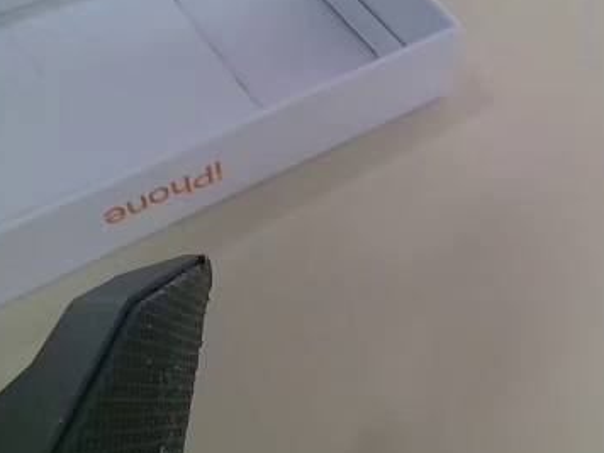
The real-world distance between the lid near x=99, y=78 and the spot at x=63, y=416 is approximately 16.5 centimetres.
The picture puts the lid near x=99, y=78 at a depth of 21.1 centimetres.
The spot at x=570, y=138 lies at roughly 19.3 centimetres from the camera.
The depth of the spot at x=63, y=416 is 6.3 centimetres.
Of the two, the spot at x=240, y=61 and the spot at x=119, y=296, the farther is the spot at x=240, y=61.
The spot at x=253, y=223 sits 17.9 centimetres from the camera.
